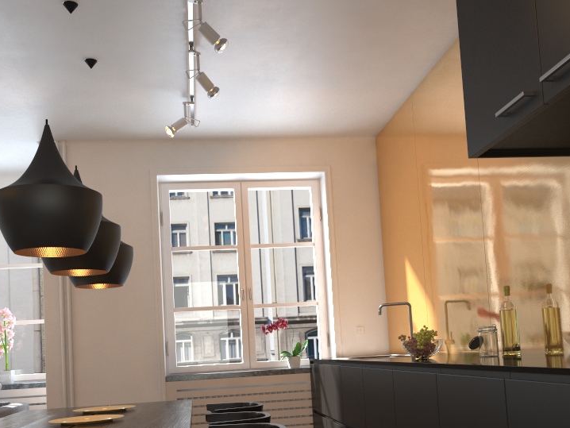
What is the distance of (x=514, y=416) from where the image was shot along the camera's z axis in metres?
2.04

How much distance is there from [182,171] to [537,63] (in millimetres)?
3989

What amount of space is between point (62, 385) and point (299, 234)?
49.5 meters

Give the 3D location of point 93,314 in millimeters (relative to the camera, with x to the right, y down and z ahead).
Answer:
(-1561, 814, 5687)

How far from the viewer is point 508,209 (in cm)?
366

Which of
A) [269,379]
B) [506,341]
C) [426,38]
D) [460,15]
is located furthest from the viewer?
[269,379]

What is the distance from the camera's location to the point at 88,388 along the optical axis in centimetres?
556

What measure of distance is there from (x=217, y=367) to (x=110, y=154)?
200cm

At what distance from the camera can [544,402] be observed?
6.12ft

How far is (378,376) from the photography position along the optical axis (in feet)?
11.8

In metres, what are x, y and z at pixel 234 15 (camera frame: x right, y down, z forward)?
(-0.27, -1.06, 3.95)

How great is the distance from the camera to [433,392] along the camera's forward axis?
109 inches

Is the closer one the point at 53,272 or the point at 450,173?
the point at 53,272

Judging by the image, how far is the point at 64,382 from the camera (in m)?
5.51

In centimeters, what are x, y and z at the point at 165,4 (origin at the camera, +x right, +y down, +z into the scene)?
(-62, -107, 379)

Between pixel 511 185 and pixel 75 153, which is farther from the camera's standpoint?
pixel 75 153

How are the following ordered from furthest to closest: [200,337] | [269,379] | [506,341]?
1. [200,337]
2. [269,379]
3. [506,341]

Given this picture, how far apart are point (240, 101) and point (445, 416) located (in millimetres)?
3194

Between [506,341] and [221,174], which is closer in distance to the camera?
[506,341]

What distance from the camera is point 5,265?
6.60 m

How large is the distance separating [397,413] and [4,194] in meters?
1.98

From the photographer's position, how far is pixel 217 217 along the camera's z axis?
57.8m

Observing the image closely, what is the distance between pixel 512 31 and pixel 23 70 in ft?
10.2
